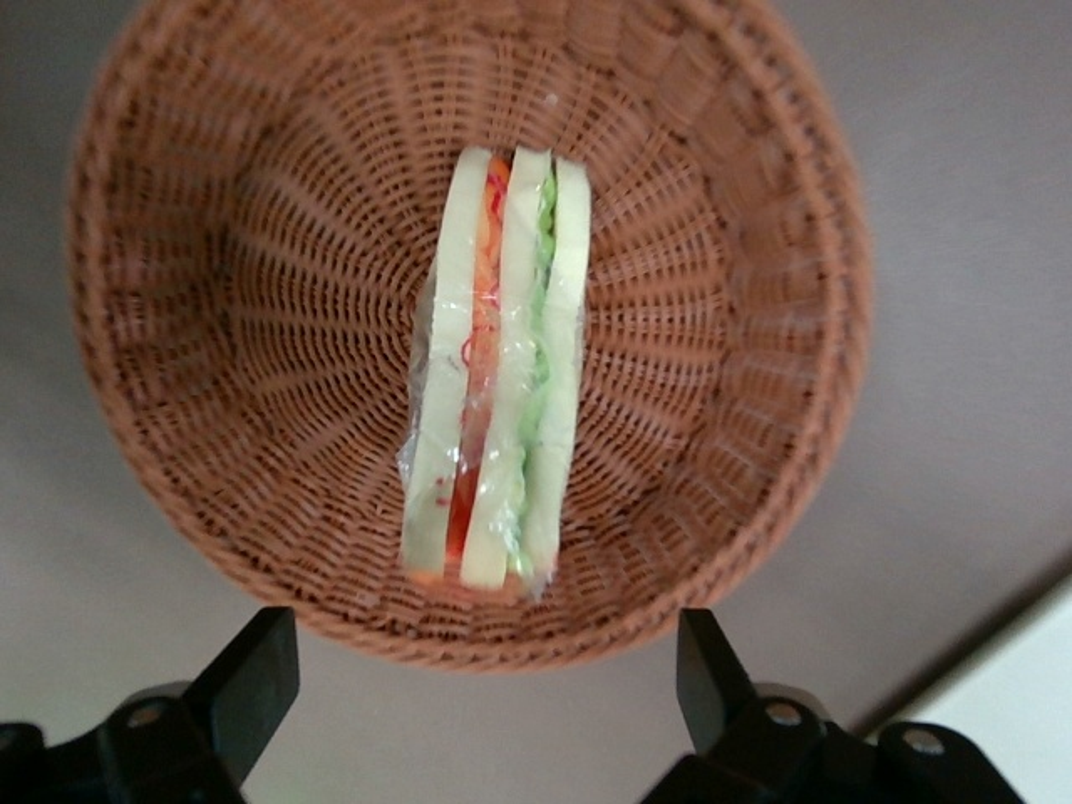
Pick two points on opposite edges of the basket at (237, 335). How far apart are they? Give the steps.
Physical size ≈ 29.2 cm
Edge pixels: (77, 335), (866, 335)
Apparent size = 866 - 77 = 789 px
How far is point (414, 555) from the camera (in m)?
0.183
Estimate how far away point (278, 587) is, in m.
0.280
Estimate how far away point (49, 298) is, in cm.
30.3
